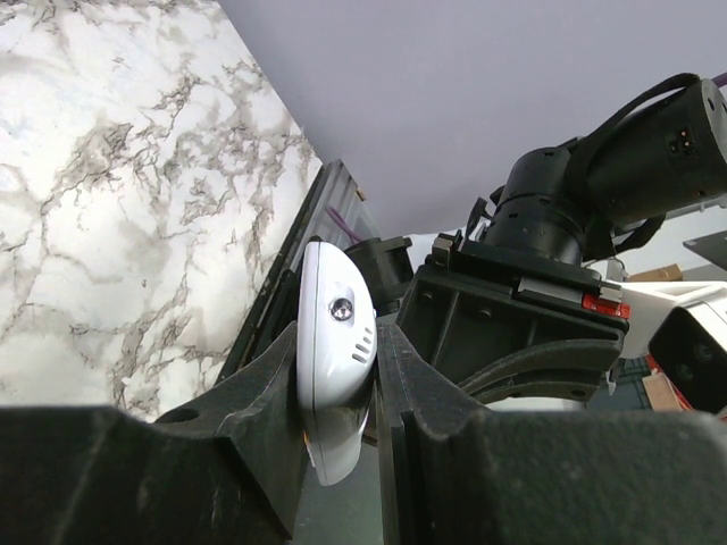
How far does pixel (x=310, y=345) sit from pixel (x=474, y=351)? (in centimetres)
13 cm

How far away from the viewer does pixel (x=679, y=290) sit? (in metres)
0.20 m

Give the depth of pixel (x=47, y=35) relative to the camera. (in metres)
0.36 m

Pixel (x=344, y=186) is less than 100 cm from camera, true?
Yes

